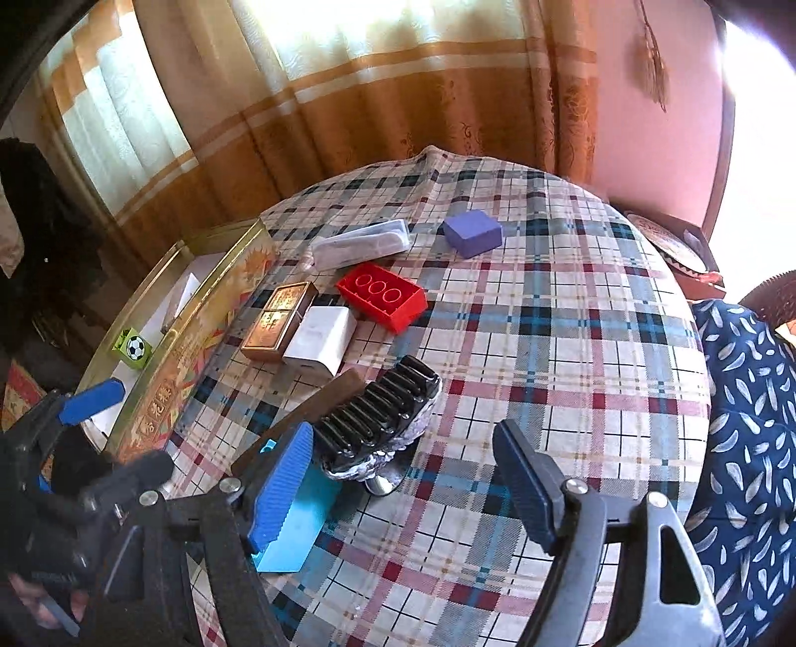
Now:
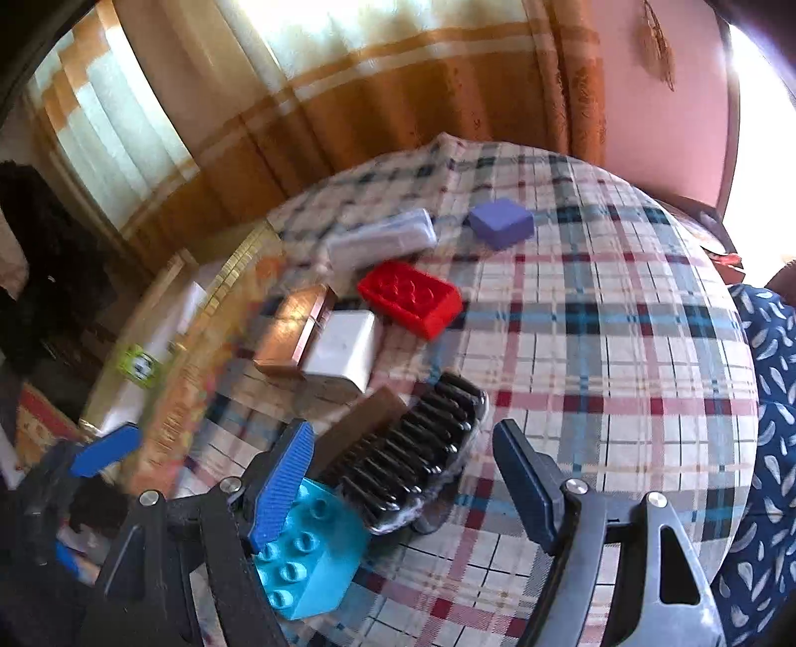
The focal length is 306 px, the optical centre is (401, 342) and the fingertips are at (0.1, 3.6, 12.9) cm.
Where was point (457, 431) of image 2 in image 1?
[411, 403]
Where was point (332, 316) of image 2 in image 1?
[312, 309]
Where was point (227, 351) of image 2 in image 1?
[216, 336]
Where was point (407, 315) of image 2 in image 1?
[377, 311]
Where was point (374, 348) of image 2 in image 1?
[347, 339]
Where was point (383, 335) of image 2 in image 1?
[356, 328]
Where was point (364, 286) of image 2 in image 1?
[342, 284]
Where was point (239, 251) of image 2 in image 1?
[233, 247]
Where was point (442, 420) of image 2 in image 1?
[399, 393]
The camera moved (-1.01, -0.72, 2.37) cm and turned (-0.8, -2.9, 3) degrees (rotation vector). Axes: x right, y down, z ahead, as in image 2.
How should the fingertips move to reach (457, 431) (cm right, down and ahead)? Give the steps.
In image 1: (411, 403)
Lens distortion: small
Corrected for the turn = (411, 403) rotated by (0.8, 2.9, -3) degrees = (430, 398)
Disparity in y = 398 - 431 = -33 px
Pixels from centre = 398 - 342 = 56 px
Depth = (focal length * move down - pixels from centre * move ahead) / disparity = (306 * (-0.72) - 56 * 2.37) / (-33) = (-220.32 - 132.72) / (-33) = -353.04 / (-33) = 10.7 cm
Right of the camera = (x - centre x) * depth / focal length = (457 - 401) * 10.7 / 306 = 2.0 cm
Down from the camera = (y - centre y) * depth / focal length = (431 - 342) * 10.7 / 306 = 3.1 cm
Offset = (right, down, depth) - fingertips = (2.0, 3.1, 10.7) - (0.1, 3.6, 12.9) = (1.9, -0.5, -2.2) cm
Would the fingertips close on that exact spot? yes
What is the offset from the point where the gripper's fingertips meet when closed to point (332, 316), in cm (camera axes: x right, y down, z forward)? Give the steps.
In image 1: (312, 309)
Lens distortion: small
Corrected for the turn = (312, 309) rotated by (0.8, 2.9, -3) degrees = (327, 309)
Disparity in y = 309 - 316 = -7 px, too small to triangulate
Depth by eye ~ 19.7 cm
Right of the camera ~ -4.6 cm
Down from the camera ~ -1.8 cm
Offset = (right, down, depth) - fingertips = (-4.6, -1.8, 19.7) - (0.1, 3.6, 12.9) = (-4.7, -5.4, 6.8) cm
Would the fingertips close on that exact spot? no
